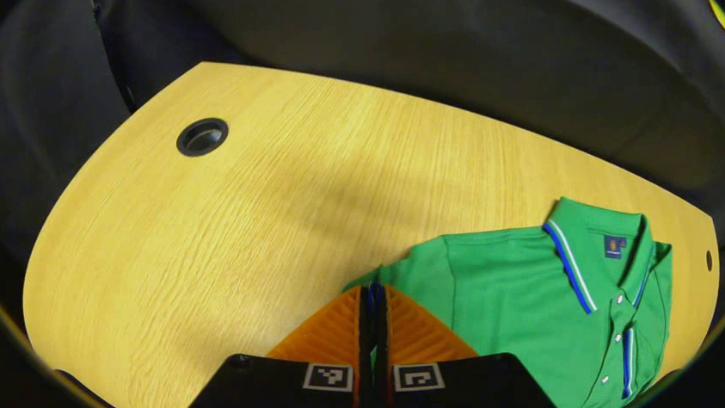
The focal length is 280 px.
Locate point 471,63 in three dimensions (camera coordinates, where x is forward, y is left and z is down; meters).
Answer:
(0.223, -0.108, -0.156)

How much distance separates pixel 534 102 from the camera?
0.234 m

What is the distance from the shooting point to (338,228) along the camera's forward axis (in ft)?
0.596

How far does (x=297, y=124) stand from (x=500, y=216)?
19.4cm

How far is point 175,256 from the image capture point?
15.7 centimetres

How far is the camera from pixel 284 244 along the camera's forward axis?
17.2 cm

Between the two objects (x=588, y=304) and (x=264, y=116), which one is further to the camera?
(x=264, y=116)

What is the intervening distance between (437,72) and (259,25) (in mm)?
216

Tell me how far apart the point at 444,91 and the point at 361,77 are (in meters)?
0.095

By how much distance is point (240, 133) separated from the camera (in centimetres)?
22.4

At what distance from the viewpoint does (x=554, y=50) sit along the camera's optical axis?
17.3cm

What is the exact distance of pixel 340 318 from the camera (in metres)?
0.112

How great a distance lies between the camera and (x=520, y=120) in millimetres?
260

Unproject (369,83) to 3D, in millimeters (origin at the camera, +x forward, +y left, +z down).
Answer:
(285, -7, -154)

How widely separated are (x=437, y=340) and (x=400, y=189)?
13.3 cm

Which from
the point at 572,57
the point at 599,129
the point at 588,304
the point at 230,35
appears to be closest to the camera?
the point at 588,304

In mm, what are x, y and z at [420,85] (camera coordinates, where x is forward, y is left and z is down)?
(268, -62, -145)

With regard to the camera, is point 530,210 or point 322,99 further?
point 322,99

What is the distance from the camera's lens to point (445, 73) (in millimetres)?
244

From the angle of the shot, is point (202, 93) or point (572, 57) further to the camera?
point (202, 93)

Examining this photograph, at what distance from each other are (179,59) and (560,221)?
0.548m

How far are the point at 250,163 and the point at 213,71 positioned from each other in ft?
0.684

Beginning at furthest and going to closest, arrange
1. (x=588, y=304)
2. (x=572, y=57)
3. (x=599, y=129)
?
1. (x=599, y=129)
2. (x=572, y=57)
3. (x=588, y=304)
